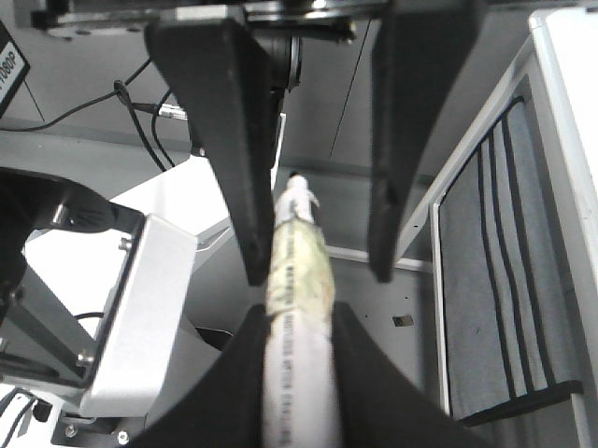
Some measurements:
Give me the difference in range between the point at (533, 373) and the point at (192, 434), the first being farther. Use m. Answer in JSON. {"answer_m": 0.436}
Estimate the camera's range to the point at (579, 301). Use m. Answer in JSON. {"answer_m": 0.428}
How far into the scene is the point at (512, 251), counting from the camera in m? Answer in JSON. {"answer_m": 0.578}
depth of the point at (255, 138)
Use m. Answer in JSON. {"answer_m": 0.116}
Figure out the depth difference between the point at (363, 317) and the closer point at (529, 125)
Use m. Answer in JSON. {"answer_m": 0.577}
